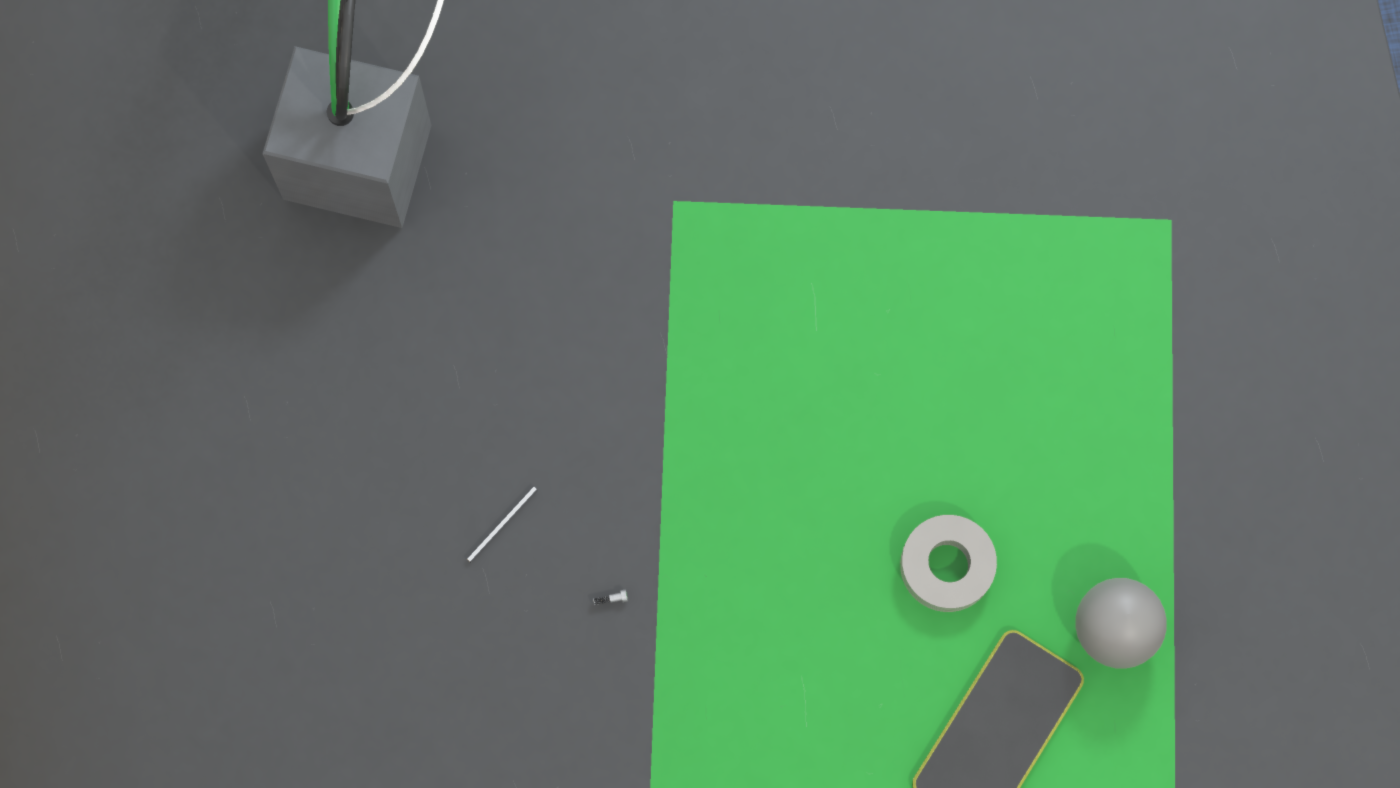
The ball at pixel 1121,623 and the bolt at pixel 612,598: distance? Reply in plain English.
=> approx 1.2 ft
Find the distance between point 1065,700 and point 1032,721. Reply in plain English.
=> It's about 0.1 ft.
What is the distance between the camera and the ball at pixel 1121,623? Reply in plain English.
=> Maybe 6.4 ft.
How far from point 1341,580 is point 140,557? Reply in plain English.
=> roughly 3.0 ft
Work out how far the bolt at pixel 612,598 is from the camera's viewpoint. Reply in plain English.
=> Estimated at 6.5 ft.
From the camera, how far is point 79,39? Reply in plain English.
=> It's 6.9 ft away.
